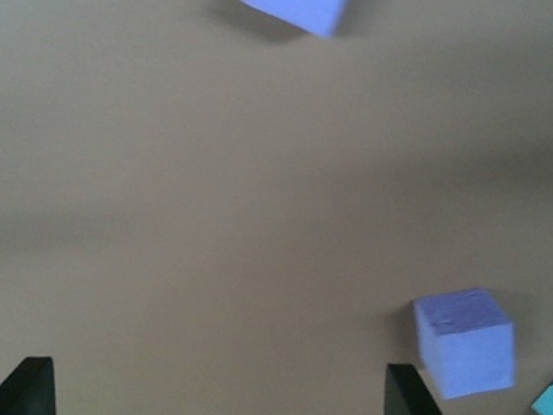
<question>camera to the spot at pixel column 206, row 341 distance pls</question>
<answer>The spot at pixel column 206, row 341 sits about 20.0in away.</answer>
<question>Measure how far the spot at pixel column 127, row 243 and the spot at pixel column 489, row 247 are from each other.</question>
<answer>12.2in</answer>
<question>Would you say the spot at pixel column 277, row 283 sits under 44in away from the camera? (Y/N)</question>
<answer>Y.</answer>
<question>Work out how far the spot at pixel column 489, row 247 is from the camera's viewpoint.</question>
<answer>Roughly 19.4in.</answer>
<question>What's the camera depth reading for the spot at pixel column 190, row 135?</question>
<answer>I'd say 17.2in.</answer>
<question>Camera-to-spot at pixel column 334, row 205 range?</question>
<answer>About 18.4in from the camera.</answer>
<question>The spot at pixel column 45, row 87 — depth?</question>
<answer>I'd say 16.4in.</answer>
